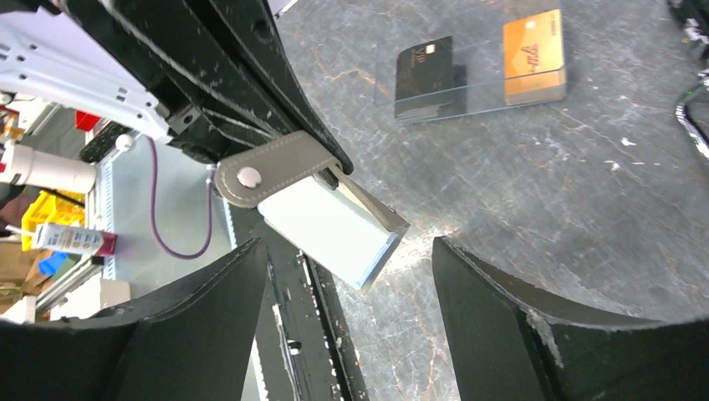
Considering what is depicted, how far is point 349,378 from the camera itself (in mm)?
429

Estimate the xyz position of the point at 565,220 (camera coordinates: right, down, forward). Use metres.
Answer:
(0.206, 0.018, 0.348)

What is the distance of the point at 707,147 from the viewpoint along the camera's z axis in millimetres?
298

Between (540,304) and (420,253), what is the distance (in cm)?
34.2

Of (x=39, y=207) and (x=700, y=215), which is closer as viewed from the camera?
(x=700, y=215)

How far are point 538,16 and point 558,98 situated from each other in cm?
9.1

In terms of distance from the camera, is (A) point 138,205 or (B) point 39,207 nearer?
(A) point 138,205

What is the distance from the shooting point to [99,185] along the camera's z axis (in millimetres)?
878

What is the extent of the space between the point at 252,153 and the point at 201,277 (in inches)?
2.56

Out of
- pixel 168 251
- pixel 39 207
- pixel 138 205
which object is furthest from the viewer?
pixel 39 207

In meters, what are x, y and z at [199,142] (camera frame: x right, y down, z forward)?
(-0.208, -0.081, 0.488)

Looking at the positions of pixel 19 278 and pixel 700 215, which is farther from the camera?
pixel 19 278

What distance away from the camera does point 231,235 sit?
58.6 centimetres

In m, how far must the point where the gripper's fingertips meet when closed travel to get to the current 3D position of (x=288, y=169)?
0.04

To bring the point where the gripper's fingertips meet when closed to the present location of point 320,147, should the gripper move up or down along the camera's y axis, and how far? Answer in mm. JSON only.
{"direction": "up", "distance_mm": 43}

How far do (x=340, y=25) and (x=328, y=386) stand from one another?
0.52 metres

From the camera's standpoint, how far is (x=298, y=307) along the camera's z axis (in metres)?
0.49

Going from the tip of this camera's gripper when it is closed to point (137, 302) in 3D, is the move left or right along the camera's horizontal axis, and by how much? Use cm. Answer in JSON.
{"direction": "left", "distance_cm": 4.9}

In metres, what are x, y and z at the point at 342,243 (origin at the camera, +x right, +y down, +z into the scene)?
(-0.007, 0.028, 0.246)

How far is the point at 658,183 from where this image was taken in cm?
31.7

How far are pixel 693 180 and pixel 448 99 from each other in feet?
0.75

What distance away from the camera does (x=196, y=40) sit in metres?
0.14

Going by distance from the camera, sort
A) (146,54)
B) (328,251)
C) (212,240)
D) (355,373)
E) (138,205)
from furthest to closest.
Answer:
(138,205)
(212,240)
(355,373)
(328,251)
(146,54)

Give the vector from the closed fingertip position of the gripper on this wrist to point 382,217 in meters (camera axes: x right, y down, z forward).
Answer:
(0.019, -0.007, 0.072)

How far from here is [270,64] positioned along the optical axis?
15.8cm

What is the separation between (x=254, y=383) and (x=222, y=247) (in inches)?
8.38

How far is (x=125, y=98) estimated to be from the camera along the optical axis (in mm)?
432
